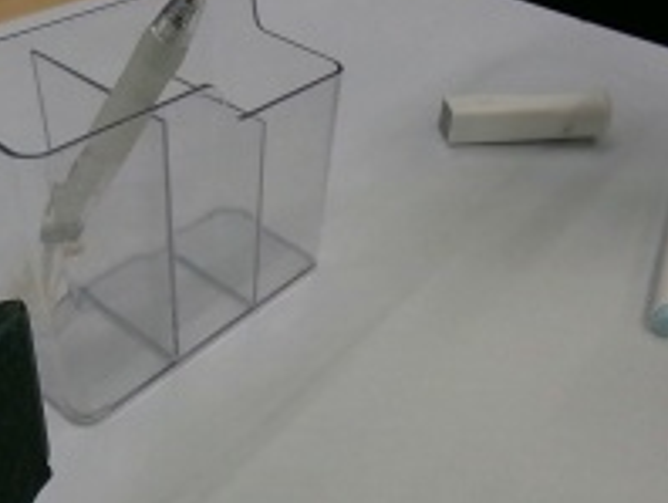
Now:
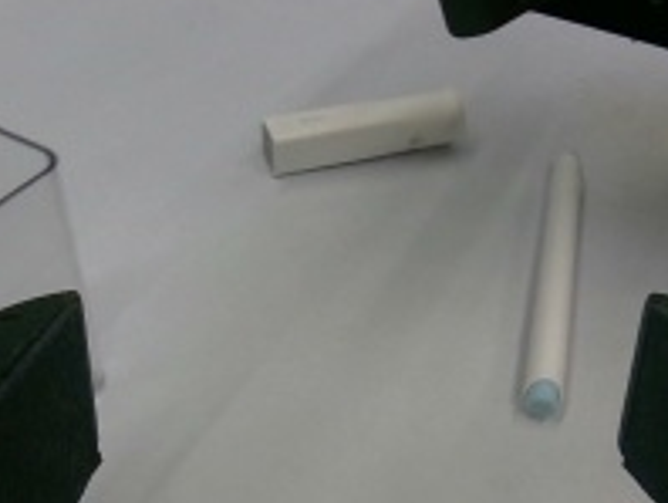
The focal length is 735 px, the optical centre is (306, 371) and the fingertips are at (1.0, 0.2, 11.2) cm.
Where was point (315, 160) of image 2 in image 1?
[482, 135]
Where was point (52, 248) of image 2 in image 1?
[322, 135]
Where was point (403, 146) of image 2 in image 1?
[556, 134]
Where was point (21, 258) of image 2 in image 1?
[306, 136]
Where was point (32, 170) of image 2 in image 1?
[324, 71]
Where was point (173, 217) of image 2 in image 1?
[366, 164]
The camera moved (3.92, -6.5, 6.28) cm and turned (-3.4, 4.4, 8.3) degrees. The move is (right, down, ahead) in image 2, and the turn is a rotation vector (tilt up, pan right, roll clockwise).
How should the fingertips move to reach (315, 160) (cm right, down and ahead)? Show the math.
In image 1: (482, 135)
Lens distortion: small
With the camera's turn undone = (482, 135) rotated by (3.4, -4.4, -8.3) degrees = (388, 70)
Shift in y = 70 − 160 = -90 px
Pixels from centre = 70 − 371 = -301 px
Depth = (focal length × move down − pixels from centre × move ahead) ÷ shift = (735 × (-6.5) − (-301) × 6.28) ÷ (-90) = (-4777.5 − (-1890.28)) ÷ (-90) = -2887.22 ÷ (-90) = 32.1 cm
Right of the camera = (x − centre x) × depth ÷ focal length = (315 − 306) × 32.1 ÷ 735 = 0.4 cm
Down from the camera = (y − centre y) × depth ÷ focal length = (160 − 371) × 32.1 ÷ 735 = -9.2 cm
From the fingertips = (right, down, depth) − fingertips = (0.4, -9.2, 32.1) − (1.0, 0.2, 11.2) = (-0.6, -9.4, 20.9) cm
Is that point where the fingertips would close? no
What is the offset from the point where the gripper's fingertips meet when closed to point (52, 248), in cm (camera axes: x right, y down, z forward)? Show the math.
In image 1: (322, 135)
Lens distortion: small
With the camera's turn undone = (322, 135) rotated by (3.4, -4.4, -8.3) degrees = (227, 90)
Shift in x = 227 − 52 = 175 px
Pixels from centre = 227 − 306 = -79 px
Depth = (focal length × move right − pixels from centre × move ahead) ÷ shift = (735 × 3.92 − (-79) × 6.28) ÷ 175 = (2881.2 − (-496.12)) ÷ 175 = 3377.32 ÷ 175 = 19.3 cm
Right of the camera = (x − centre x) × depth ÷ focal length = (52 − 306) × 19.3 ÷ 735 = -6.7 cm
Down from the camera = (y − centre y) × depth ÷ focal length = (248 − 371) × 19.3 ÷ 735 = -3.2 cm
From the fingertips = (right, down, depth) − fingertips = (-6.7, -3.2, 19.3) − (1.0, 0.2, 11.2) = (-7.7, -3.4, 8.1) cm
Is that point where the fingertips would close? no
